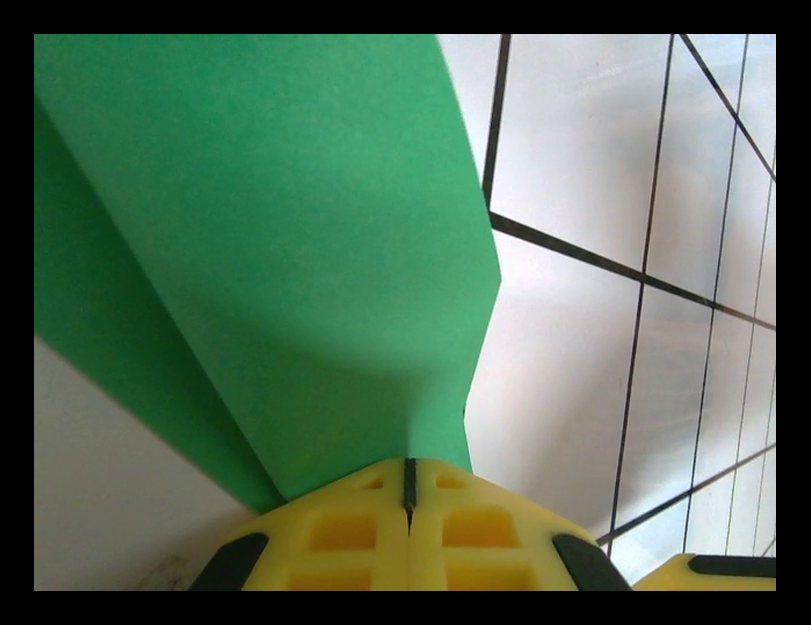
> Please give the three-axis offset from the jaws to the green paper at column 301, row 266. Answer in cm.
2 centimetres left, 5 centimetres up, 1 centimetre back
